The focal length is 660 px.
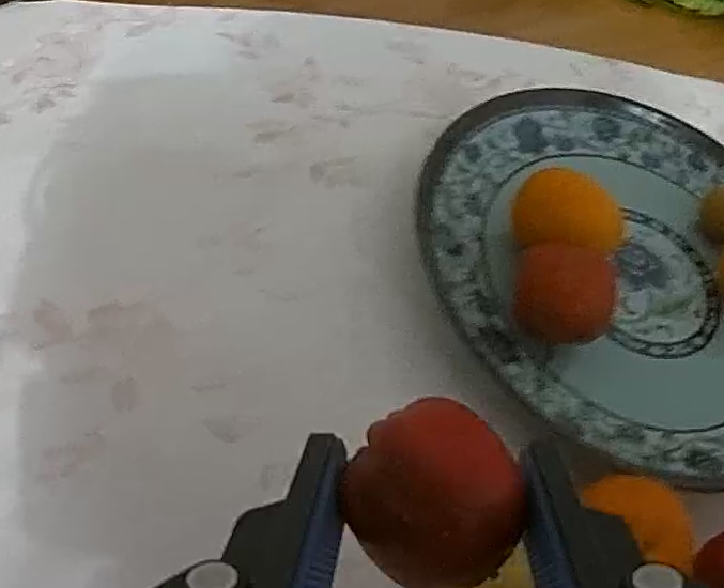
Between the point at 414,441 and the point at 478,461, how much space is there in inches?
0.43

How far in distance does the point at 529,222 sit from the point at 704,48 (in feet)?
0.895

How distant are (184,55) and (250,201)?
0.327 ft

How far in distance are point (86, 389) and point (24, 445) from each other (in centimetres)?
2.4

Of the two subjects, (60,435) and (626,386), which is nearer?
(60,435)

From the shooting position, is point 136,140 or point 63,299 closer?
point 63,299

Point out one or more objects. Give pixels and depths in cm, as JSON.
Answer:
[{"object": "plate", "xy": [456, 168], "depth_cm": 22.6}, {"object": "red apple", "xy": [436, 501], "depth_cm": 9.9}]

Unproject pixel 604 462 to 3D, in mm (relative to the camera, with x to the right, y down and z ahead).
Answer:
(64, 45, 162)

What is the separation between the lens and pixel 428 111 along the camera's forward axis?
267mm

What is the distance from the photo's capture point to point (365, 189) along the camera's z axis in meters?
0.232

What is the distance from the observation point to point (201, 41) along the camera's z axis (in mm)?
281

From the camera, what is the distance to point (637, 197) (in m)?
0.246

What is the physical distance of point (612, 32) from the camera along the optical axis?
351 mm

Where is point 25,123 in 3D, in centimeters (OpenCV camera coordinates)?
(-13.6, -6.7, 23.2)

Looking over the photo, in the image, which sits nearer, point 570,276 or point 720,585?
point 720,585

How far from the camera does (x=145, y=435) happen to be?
0.168 meters

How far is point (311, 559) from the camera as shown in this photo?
0.291 feet

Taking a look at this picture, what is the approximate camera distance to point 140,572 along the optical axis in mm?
146
